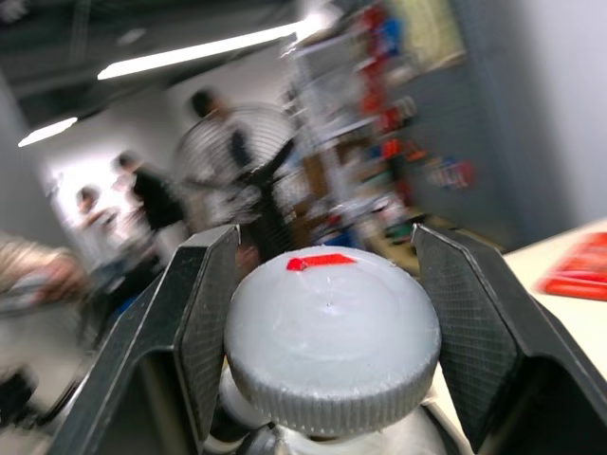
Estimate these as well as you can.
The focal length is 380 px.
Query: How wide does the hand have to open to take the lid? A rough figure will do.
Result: 5 cm
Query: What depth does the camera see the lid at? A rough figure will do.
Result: 7 cm
